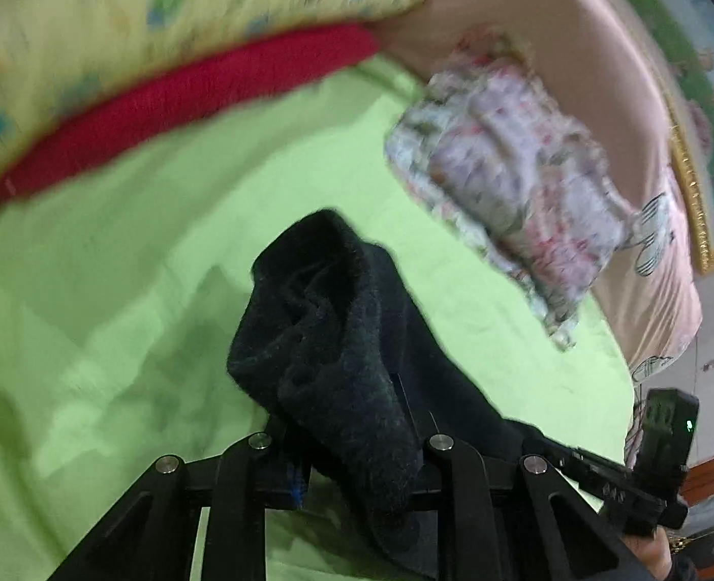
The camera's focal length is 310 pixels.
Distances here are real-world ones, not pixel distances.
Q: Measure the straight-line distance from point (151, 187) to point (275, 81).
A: 0.153 m.
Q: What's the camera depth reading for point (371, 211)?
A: 0.281 m.
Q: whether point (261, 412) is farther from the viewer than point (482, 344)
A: No.
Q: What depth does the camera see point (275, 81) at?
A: 0.231 m.
